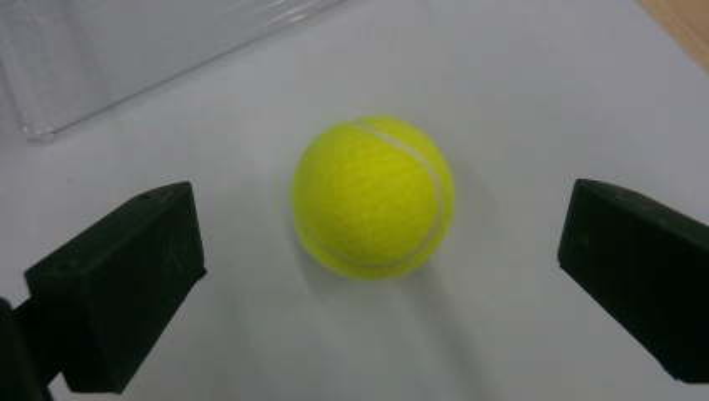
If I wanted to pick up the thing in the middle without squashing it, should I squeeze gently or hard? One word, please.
Gently
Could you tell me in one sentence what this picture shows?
A bright yellow-green tennis ball sits on a white surface between two black gripper jaws, with part of a clear plastic container at the upper left.
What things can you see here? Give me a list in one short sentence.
I can see a tennis ball, two black gripper jaws, part of a clear plastic container and a white surface.
Tell me if the tennis ball at pixel (373, 196) is wider than 0.034 meters.
Yes.
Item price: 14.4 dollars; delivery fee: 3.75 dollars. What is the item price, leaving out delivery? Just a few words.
14.4 dollars
